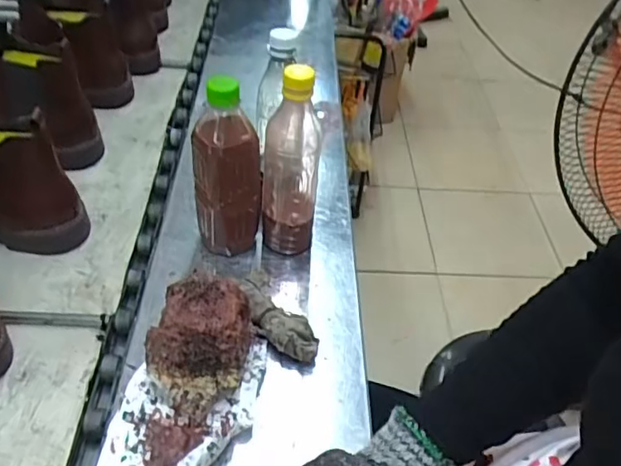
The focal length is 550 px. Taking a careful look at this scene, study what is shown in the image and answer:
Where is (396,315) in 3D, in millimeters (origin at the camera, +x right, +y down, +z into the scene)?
(239, 229, 1541)

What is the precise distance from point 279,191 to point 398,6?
111.4cm

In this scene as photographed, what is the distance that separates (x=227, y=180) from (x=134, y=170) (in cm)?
26.8

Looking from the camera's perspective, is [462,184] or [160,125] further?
[462,184]

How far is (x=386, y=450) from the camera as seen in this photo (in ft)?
1.19

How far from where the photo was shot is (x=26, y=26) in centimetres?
74.2

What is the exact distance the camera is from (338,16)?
1.41 meters

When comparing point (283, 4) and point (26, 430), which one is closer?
point (26, 430)

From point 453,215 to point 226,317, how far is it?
4.618 feet

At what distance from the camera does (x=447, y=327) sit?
1.54 metres

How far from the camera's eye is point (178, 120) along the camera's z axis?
2.914 feet

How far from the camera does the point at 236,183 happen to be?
56.4cm

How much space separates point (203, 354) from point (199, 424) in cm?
6.4

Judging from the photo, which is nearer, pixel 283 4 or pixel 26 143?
pixel 26 143

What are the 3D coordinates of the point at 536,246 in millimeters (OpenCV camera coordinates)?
(689, 42, 1696)

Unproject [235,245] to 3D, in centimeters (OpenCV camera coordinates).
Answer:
(-8.2, 1.4, 61.2)

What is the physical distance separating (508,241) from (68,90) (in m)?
1.36

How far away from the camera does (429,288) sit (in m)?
1.59

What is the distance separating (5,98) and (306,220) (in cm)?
42.4

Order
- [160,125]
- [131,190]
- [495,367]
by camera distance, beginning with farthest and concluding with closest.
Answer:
[160,125] > [131,190] > [495,367]

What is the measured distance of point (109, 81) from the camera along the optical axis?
0.85m

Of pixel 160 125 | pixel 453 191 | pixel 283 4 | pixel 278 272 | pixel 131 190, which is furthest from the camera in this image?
pixel 453 191

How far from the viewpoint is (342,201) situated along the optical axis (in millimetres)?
713
